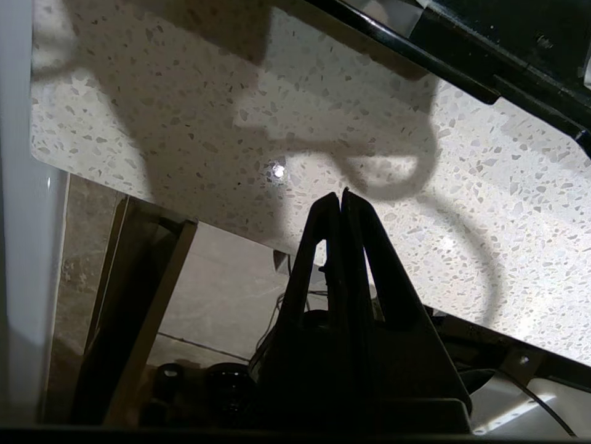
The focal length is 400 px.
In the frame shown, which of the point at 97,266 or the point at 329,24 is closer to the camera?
the point at 329,24

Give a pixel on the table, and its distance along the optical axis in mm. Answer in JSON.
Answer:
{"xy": [529, 246], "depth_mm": 209}

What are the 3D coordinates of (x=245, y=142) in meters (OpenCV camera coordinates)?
(-0.022, -0.034, 0.177)

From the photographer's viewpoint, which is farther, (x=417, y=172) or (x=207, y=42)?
(x=417, y=172)

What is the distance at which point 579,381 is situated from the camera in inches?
17.64

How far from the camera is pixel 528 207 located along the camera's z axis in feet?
0.632

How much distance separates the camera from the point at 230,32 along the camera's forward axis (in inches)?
5.83

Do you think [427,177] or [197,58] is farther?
[427,177]

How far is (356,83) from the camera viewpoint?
15.8 cm

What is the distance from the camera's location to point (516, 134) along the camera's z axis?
0.168 meters

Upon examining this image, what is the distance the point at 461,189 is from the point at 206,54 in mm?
127

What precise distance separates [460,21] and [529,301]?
0.176 m

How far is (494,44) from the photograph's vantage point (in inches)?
5.44

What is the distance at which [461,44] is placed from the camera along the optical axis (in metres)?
0.138

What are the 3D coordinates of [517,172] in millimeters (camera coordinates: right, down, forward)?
(102, -23, 180)

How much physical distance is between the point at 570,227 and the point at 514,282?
4.4 cm

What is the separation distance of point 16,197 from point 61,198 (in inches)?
2.09

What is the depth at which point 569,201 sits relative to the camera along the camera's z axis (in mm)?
189
